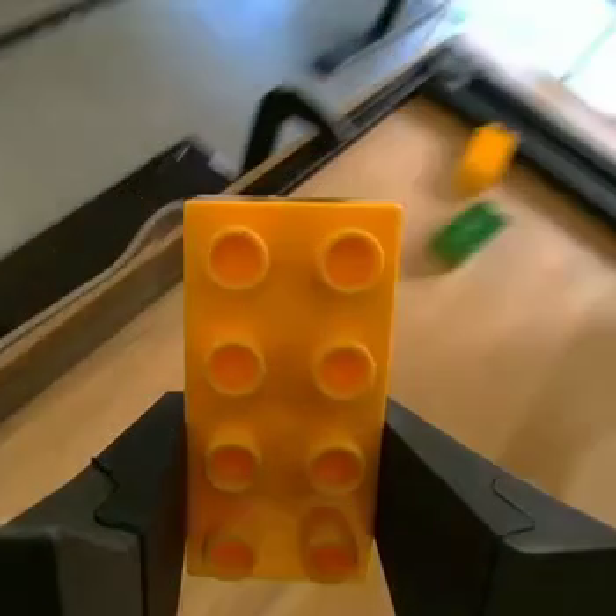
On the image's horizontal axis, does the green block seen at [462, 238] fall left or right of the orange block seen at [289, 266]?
right
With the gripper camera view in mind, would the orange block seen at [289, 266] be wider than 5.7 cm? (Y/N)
N
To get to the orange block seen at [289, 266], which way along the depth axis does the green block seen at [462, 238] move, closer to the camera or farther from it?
closer
